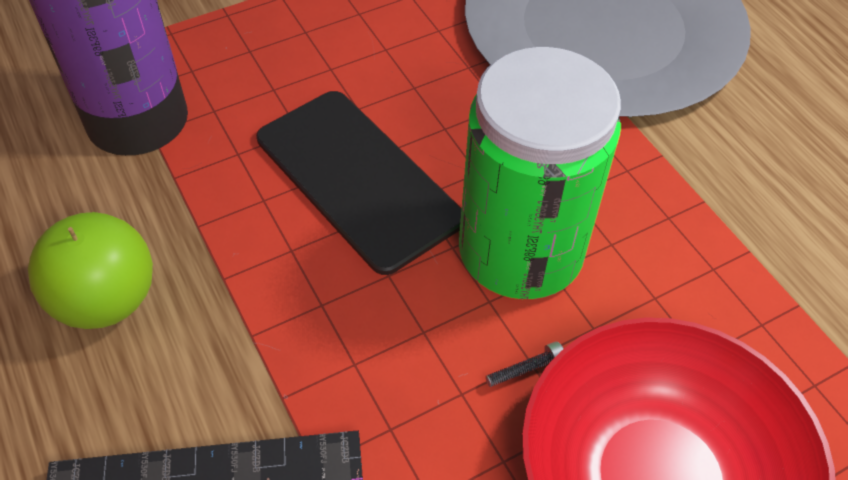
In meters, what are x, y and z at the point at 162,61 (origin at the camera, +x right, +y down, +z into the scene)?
(-0.179, -0.122, 0.613)

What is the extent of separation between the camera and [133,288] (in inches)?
21.22

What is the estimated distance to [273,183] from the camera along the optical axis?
2.096 ft

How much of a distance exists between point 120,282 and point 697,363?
347 mm

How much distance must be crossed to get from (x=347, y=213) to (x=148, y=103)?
0.159 metres

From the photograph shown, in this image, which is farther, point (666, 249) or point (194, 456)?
point (666, 249)

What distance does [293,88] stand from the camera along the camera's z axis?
0.695 m

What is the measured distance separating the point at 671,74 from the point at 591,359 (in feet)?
0.913

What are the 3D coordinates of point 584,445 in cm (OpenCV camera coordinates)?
(9.4, 12.0, 52.1)

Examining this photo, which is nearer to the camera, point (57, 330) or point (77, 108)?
point (57, 330)

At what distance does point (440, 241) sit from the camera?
0.607 metres

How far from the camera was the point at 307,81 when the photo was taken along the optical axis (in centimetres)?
69.9

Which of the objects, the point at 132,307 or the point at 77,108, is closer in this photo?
the point at 132,307

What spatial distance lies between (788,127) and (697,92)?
74mm

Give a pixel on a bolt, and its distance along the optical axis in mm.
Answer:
[525, 365], 544 mm

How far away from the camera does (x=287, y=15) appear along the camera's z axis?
744 millimetres

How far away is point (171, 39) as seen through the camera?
0.725m

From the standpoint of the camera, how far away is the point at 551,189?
1.596ft

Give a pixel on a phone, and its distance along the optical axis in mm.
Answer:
(361,181), 631 mm
